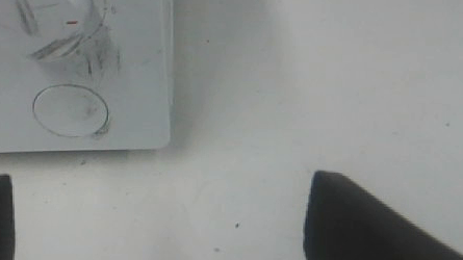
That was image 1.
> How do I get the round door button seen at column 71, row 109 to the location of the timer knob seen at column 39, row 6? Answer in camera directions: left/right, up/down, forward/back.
Left by 0.1 inches, up by 1.6 inches, back by 2.2 inches.
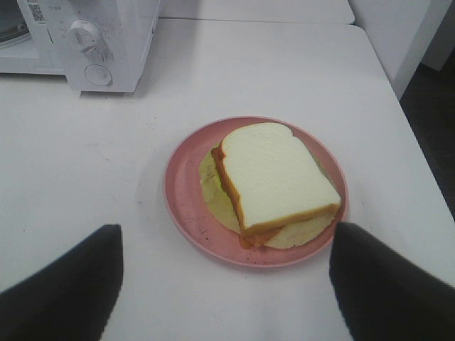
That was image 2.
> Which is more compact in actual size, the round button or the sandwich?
The round button.
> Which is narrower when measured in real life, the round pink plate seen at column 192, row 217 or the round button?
The round button.
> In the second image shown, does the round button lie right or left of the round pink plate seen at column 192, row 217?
Left.
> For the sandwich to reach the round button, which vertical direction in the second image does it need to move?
Up.
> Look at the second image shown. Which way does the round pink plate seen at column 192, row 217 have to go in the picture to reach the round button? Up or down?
Up.
